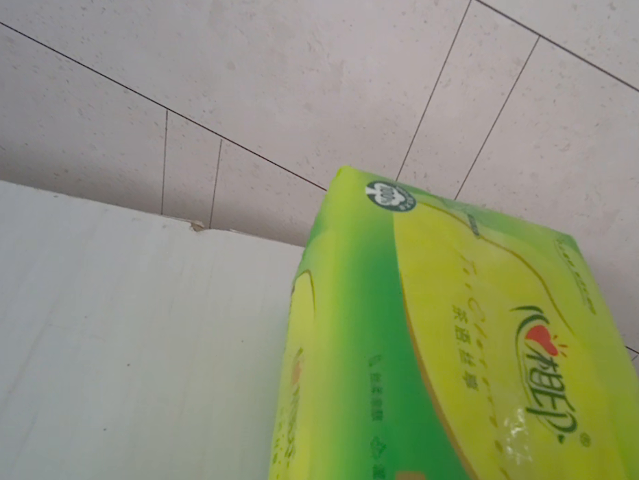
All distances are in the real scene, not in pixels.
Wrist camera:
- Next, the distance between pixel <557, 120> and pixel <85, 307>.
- about 0.230 m
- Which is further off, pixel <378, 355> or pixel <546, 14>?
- pixel <546, 14>
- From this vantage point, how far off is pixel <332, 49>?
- about 0.263 m
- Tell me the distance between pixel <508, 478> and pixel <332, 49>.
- about 0.229 m
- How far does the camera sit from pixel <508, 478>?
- about 0.085 m
